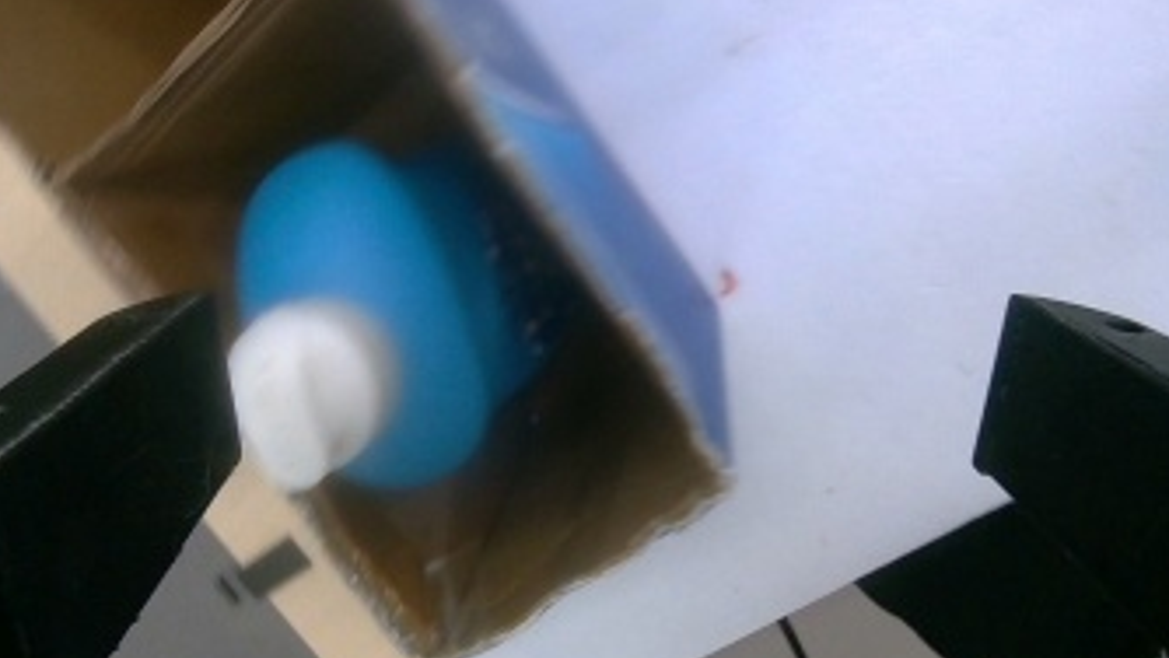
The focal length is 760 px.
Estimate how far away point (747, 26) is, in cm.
29.4
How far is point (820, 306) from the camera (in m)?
0.313
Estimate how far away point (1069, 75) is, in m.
0.278
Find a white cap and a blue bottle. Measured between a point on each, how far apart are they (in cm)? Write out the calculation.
White cap: pixel (299, 397), depth ≈ 13.6 cm
Blue bottle: pixel (390, 313), depth ≈ 16.0 cm
Difference in the image plane ≈ 1.9 cm
Depth difference = 16.0 - 13.6 = 2.4 cm
Total distance = sqrt(difference in the image plane^2 + depth difference^2) = sqrt(1.9^2 + 2.4^2) = 3.1 cm
